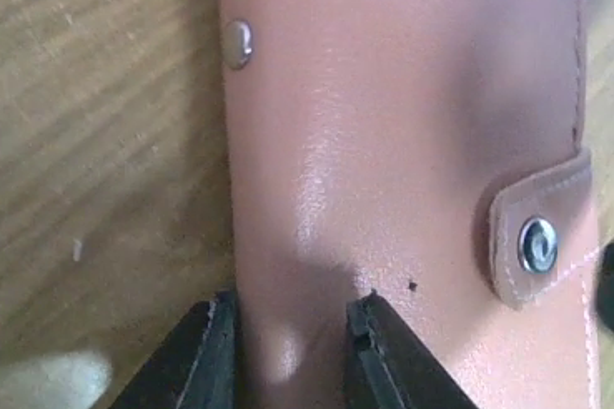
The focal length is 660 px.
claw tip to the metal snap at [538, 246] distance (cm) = 5
